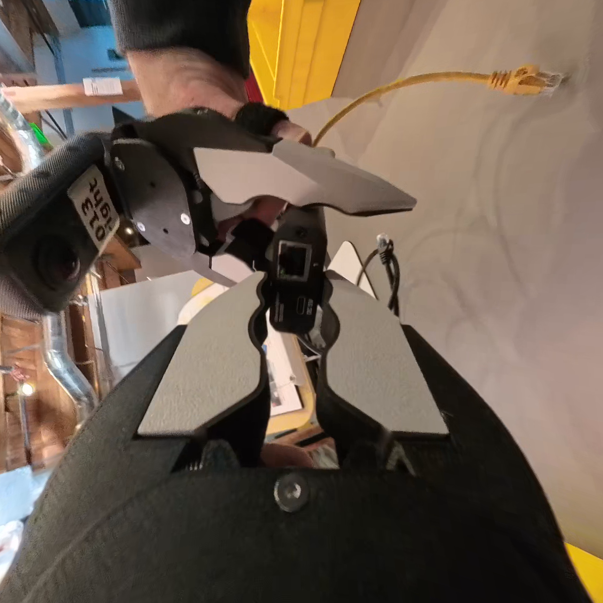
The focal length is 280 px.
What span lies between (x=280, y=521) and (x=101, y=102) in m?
5.212

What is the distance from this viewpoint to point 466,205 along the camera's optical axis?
0.907 feet

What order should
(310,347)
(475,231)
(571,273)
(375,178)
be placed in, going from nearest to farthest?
(375,178) < (571,273) < (475,231) < (310,347)

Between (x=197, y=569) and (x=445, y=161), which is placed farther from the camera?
(x=445, y=161)

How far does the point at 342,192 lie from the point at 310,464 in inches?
4.44

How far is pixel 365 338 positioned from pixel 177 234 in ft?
0.444

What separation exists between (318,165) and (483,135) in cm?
21.2

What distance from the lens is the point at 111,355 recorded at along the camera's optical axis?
436.9 centimetres

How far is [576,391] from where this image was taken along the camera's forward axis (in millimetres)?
233

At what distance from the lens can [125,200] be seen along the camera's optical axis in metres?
0.164

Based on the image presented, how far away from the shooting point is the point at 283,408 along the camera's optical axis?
479 mm

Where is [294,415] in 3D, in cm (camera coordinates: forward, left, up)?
(47.0, 1.3, -18.9)

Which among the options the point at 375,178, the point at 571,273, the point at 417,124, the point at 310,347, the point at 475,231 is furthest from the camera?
the point at 310,347

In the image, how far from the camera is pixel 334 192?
119 millimetres

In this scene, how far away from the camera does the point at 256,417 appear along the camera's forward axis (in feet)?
0.235

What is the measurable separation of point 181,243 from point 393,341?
142 millimetres

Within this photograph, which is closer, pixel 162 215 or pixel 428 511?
pixel 428 511

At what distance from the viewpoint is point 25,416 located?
96.43 inches

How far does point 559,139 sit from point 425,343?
216mm

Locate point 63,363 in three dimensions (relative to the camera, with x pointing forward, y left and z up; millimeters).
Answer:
(2885, 2503, -643)

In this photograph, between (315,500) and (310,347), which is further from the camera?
(310,347)

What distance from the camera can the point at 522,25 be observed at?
0.195m

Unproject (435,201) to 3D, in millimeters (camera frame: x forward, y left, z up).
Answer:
(310, -147, 110)
